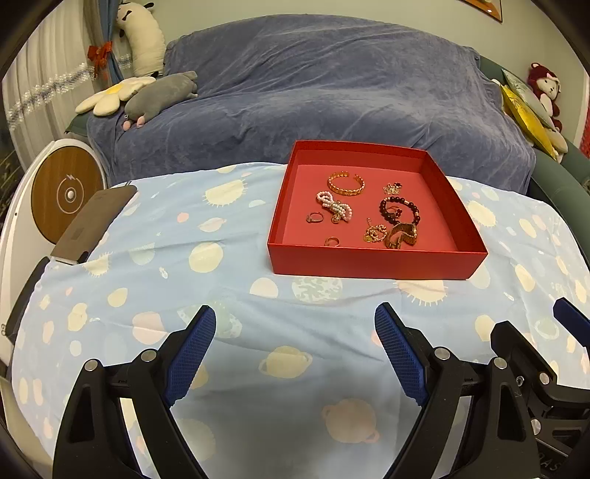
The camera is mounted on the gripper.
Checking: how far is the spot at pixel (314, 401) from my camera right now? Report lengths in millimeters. 157
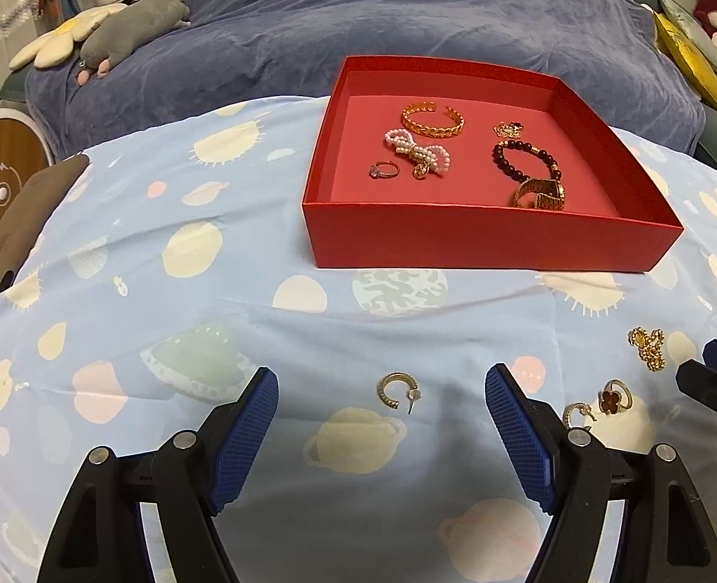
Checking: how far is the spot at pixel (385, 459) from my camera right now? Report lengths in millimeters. 129
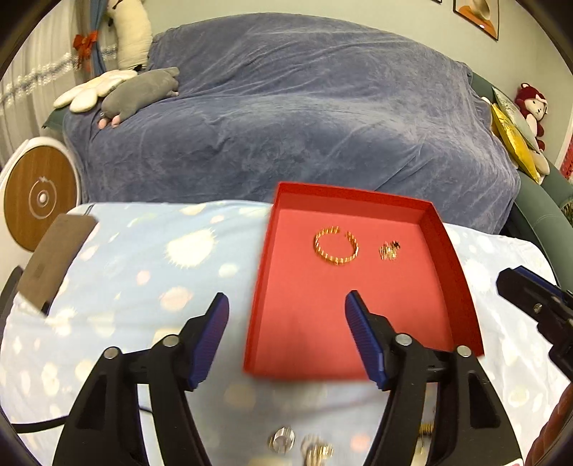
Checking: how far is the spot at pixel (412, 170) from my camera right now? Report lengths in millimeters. 666
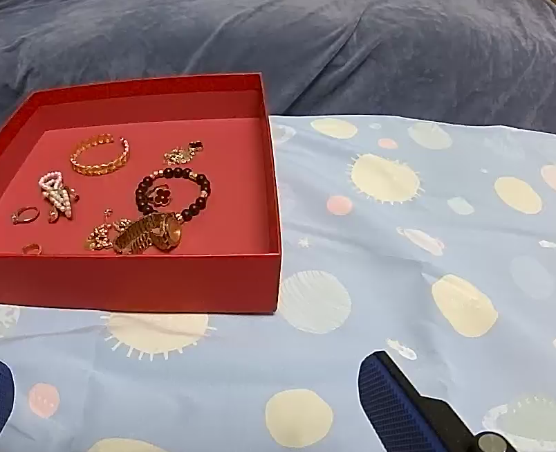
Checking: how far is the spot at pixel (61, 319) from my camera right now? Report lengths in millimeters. 232
